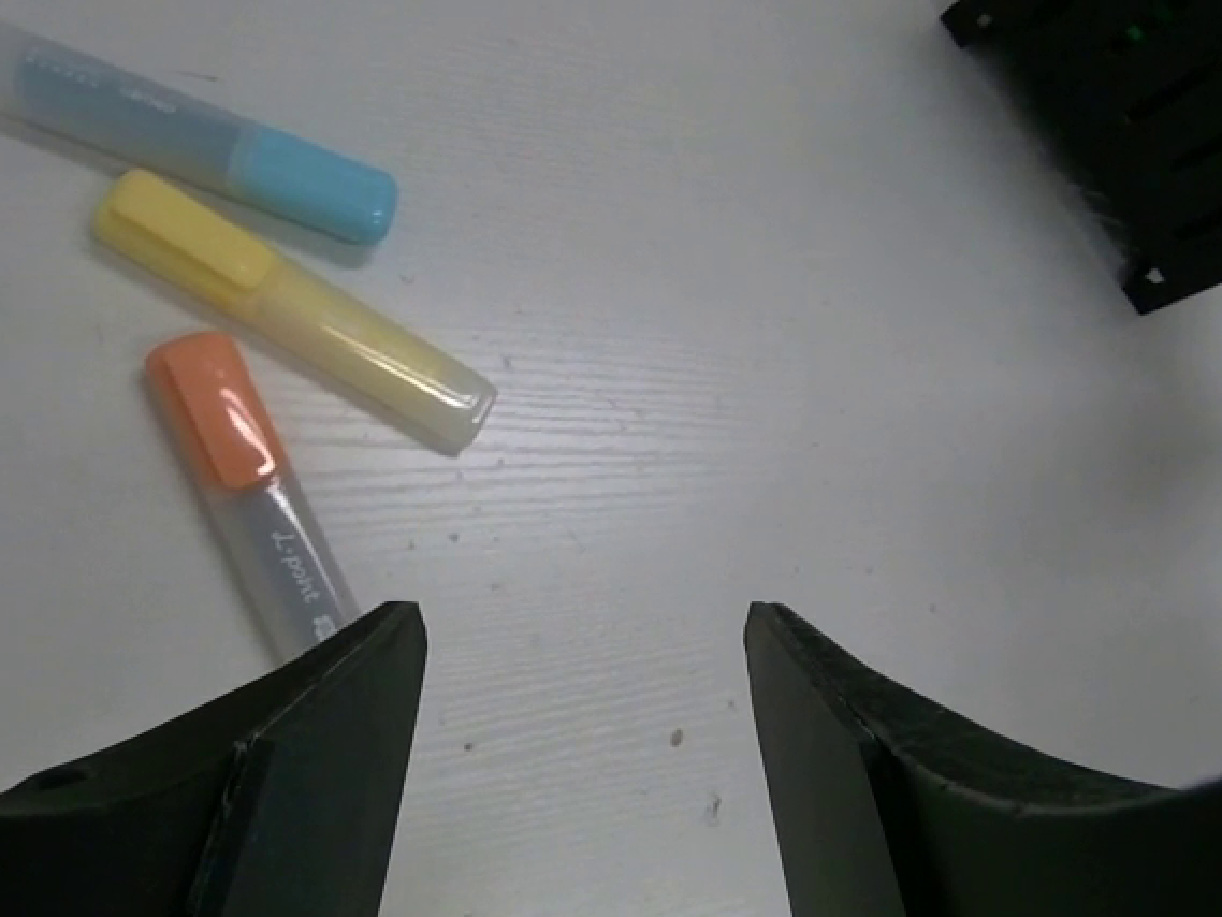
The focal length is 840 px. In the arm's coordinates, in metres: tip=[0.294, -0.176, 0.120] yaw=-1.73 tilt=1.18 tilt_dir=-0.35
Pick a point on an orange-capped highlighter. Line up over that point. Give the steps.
Orange-capped highlighter: pixel (263, 520)
Spot straight below the gripper: (434, 667)
Offset right in the image ~ -0.052 m
Offset up in the image ~ 0.037 m
Image right, in the arm's axes = (cos(yaw), sin(yaw)) = (cos(-1.73), sin(-1.73)) = (-0.159, -0.987)
Image up, in the arm's axes = (-sin(yaw), cos(yaw)) = (0.987, -0.159)
Move = offset right * image right + offset up * image up = -0.052 * (-0.159, -0.987) + 0.037 * (0.987, -0.159) = (0.045, 0.045) m
Goal = tip + move = (0.294, -0.176) + (0.045, 0.045) = (0.339, -0.131) m
Length of the move = sqrt(0.045**2 + 0.045**2) = 0.064 m
Already lined up (within 0.02 m)? 0.064 >= 0.02, so no
